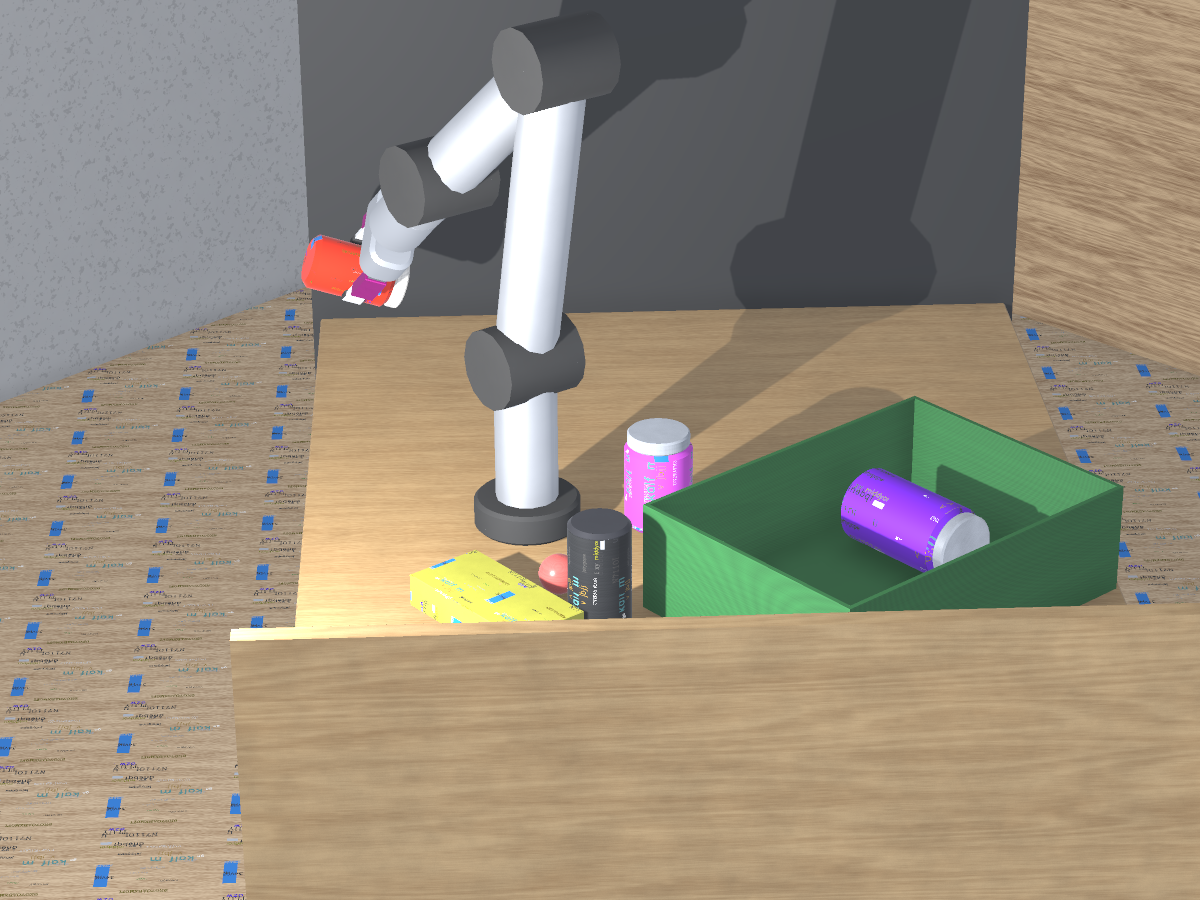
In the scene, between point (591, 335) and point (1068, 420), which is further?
point (1068, 420)

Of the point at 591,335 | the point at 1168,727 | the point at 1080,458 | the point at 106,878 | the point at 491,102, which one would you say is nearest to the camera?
the point at 1168,727

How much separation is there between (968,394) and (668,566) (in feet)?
2.19

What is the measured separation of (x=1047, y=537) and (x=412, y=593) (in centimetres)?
65.8

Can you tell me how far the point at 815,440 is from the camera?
3.40 meters

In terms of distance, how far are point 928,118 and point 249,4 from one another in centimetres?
251.0

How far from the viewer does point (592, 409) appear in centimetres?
375.3

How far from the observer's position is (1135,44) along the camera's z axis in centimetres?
591.6

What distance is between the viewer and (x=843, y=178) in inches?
155.51

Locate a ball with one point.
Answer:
[554, 574]

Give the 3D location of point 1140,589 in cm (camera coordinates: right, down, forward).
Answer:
(90.0, 23.2, 529.0)

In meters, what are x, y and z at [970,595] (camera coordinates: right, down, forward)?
(0.371, 0.146, 3.179)

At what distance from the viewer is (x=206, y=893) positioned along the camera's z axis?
4492 millimetres

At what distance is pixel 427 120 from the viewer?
12.769 feet

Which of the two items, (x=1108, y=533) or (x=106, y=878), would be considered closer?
(x=1108, y=533)

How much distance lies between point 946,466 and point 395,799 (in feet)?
3.44

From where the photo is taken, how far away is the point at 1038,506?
3.39 metres

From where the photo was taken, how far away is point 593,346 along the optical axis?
12.856 ft
